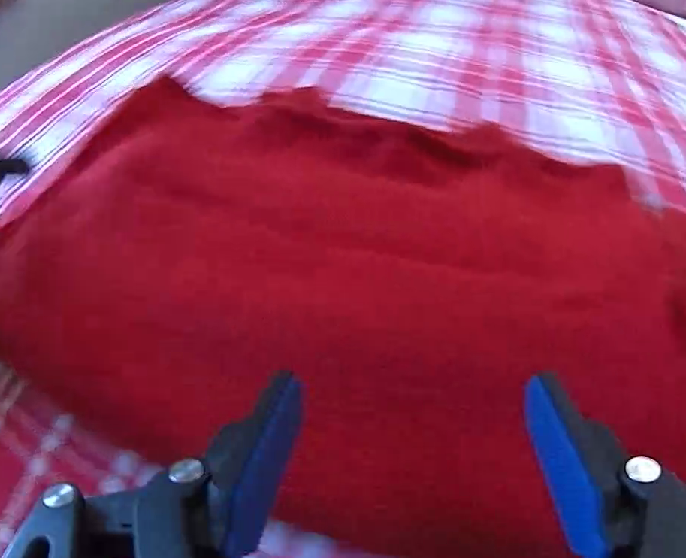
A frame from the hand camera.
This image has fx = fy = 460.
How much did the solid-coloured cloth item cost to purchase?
The photo cannot show its price.
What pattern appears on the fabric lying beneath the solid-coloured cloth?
A plaid or checked pattern
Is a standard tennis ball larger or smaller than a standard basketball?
A standard tennis ball is smaller than a standard basketball.
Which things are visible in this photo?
A red cloth item, a red and white checked fabric beneath it, and two gripper fingers with blue inner surfaces are visible.
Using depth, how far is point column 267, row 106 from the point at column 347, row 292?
about 0.195 metres
